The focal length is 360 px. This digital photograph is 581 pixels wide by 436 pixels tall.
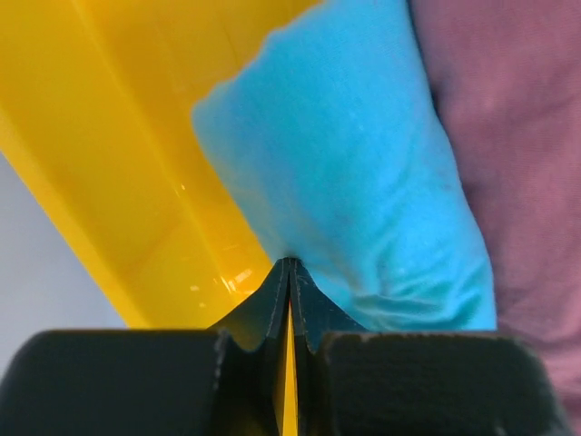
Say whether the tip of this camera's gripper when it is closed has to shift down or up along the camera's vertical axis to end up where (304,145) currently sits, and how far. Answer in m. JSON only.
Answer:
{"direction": "up", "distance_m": 0.042}

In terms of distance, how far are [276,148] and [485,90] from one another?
0.06m

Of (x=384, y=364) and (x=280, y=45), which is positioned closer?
(x=384, y=364)

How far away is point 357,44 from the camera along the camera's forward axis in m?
0.09

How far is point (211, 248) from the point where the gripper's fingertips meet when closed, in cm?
5.6

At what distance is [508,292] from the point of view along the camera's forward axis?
13.5 cm

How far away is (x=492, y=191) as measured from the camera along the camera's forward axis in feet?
0.39

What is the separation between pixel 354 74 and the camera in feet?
0.31

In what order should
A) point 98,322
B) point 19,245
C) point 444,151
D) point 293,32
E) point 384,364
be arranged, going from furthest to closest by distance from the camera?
point 98,322, point 19,245, point 444,151, point 293,32, point 384,364

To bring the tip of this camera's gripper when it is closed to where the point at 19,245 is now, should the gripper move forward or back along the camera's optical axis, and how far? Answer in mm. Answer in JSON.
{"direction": "forward", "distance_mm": 63}

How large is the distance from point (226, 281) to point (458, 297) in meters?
0.12

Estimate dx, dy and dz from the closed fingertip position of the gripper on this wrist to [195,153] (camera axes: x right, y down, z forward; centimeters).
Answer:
(-4.4, -5.2, 1.5)

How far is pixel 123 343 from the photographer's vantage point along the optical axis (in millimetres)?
33

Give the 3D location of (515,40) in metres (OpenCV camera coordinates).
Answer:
(0.059, -0.050, 0.093)

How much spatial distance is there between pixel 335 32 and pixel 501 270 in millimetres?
103

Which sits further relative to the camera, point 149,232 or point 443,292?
point 149,232

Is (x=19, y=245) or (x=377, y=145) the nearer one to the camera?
(x=377, y=145)

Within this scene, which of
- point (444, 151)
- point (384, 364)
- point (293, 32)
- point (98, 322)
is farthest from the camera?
point (98, 322)

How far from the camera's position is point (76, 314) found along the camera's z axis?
24.4cm

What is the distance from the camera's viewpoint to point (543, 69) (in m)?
0.09

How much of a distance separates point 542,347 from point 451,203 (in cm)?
7.6

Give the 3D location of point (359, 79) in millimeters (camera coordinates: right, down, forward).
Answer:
(18, -40, 96)

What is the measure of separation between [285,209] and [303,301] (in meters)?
0.04

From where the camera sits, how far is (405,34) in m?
0.10

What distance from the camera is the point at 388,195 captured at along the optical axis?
0.11 metres

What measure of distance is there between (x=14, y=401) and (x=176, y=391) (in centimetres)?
1.4

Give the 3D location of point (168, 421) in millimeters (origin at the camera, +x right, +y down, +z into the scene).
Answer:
(-10, 16, 29)
